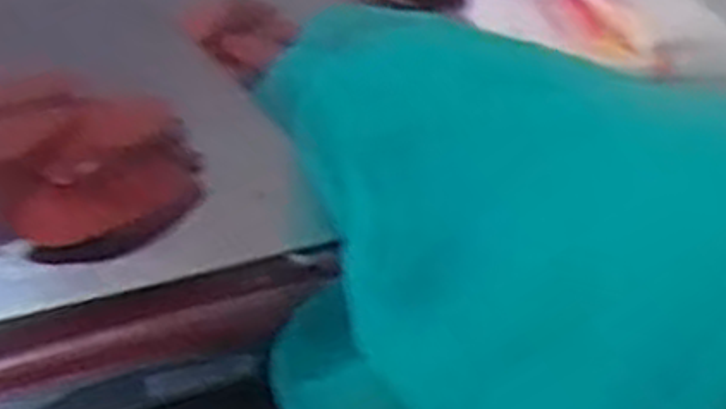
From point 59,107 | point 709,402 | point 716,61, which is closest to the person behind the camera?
point 709,402

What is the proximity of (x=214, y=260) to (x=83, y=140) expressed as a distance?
0.096 meters

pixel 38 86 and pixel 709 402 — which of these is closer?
pixel 709 402

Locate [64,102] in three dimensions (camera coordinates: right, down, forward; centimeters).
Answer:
(-17.3, -5.9, 74.6)

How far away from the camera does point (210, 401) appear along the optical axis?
71.4 centimetres

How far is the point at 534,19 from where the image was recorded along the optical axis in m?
1.221

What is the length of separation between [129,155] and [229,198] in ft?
0.232

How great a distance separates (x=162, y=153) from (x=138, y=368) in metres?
0.118

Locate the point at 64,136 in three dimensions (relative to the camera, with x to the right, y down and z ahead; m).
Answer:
(-0.160, -0.037, 0.690)

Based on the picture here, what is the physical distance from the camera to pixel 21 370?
64.9cm

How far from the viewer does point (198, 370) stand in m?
0.708

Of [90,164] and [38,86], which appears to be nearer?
[90,164]

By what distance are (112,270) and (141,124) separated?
8.8cm

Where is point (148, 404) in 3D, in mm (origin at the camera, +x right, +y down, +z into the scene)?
(-117, 109, 698)

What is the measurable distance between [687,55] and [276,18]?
1.172 ft

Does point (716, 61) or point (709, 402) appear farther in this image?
point (716, 61)

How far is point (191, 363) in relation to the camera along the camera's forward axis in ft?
2.314

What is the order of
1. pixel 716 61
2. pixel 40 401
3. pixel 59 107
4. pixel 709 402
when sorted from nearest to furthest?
pixel 709 402 < pixel 40 401 < pixel 59 107 < pixel 716 61

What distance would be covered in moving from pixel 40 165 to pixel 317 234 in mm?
153

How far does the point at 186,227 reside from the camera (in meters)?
0.689

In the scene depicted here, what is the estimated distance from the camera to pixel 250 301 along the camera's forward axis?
28.06 inches

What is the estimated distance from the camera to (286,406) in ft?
2.136

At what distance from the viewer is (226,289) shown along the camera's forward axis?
69.8cm
